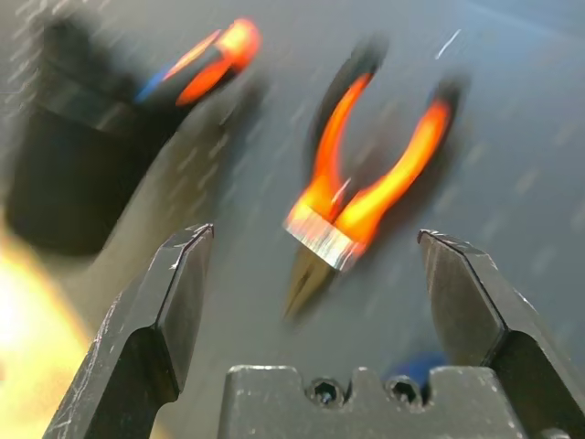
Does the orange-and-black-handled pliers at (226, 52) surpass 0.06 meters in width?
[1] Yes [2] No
[2]
